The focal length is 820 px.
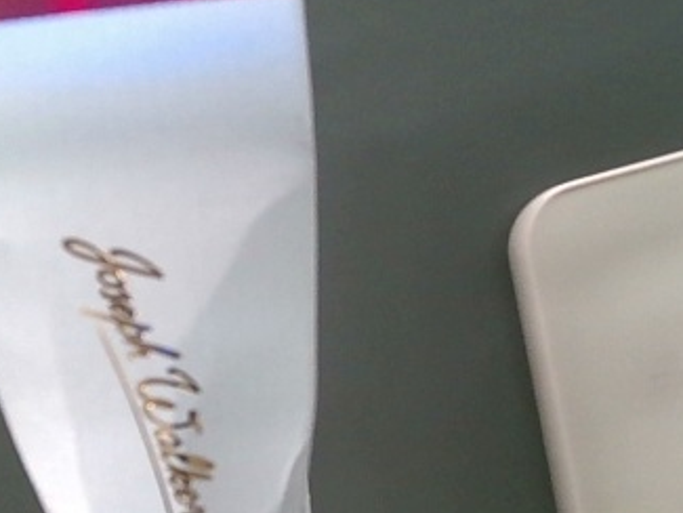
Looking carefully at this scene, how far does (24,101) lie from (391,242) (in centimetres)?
39.6

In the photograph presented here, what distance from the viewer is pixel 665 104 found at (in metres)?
0.457

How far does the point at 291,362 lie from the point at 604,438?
442 mm

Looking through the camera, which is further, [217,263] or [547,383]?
[547,383]

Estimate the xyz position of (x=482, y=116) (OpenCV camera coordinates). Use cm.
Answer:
(7.4, -7.3, 45.6)

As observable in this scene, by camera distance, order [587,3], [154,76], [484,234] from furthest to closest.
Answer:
[484,234], [587,3], [154,76]

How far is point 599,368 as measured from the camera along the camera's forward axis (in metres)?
0.488

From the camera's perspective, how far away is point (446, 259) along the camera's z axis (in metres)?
0.476

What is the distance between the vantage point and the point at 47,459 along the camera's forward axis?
90 mm

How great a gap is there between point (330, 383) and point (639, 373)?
183 mm

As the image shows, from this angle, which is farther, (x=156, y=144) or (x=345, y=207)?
(x=345, y=207)

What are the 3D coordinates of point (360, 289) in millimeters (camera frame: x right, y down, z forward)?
(10, 20, 479)

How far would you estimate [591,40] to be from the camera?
0.448m

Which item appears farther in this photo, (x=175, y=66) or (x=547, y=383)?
(x=547, y=383)

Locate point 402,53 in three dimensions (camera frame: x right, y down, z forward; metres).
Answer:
(0.031, -0.105, 0.447)

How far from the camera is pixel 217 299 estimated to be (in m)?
0.089

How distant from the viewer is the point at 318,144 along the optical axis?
0.456 meters

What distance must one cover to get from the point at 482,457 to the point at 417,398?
0.058 m

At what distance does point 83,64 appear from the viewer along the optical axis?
80 mm

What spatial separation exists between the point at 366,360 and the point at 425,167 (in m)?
0.118

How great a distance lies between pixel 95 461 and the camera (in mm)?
89

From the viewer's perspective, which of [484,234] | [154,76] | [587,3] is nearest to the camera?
[154,76]

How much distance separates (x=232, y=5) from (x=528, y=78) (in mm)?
392
